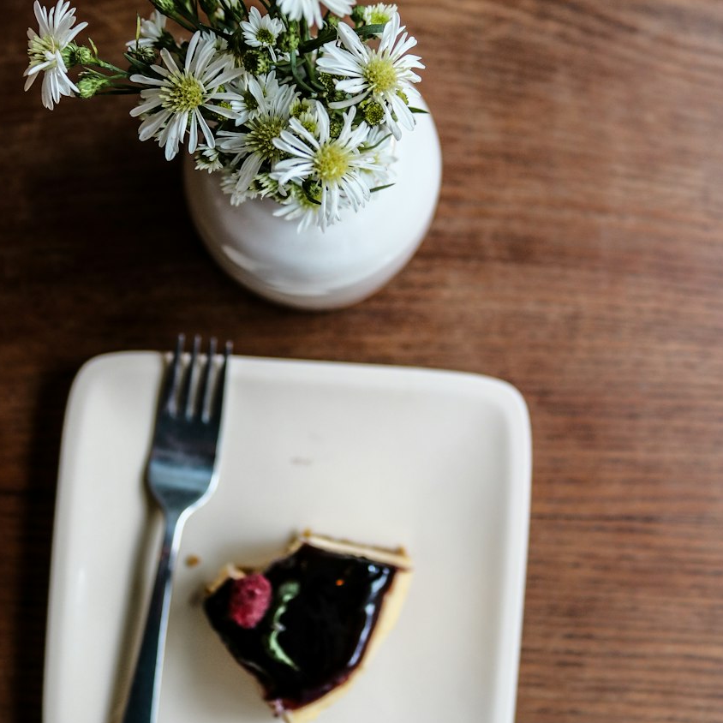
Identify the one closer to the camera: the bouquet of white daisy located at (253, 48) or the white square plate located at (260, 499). Should be the bouquet of white daisy.
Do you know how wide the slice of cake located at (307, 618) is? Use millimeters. About 72 mm across.
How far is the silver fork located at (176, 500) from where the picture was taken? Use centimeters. Depth: 49.0 cm.
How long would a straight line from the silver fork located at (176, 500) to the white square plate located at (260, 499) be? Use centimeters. approx 3.2 cm
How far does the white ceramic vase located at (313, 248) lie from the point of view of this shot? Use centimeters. I'd say 41.2 cm.
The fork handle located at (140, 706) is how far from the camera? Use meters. 0.475 m or so.
